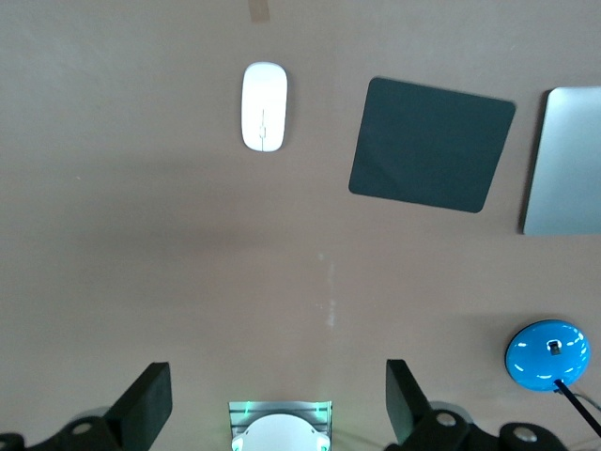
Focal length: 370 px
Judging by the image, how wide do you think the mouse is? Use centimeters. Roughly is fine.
6
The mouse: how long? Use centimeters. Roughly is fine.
11
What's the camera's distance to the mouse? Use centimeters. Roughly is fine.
48
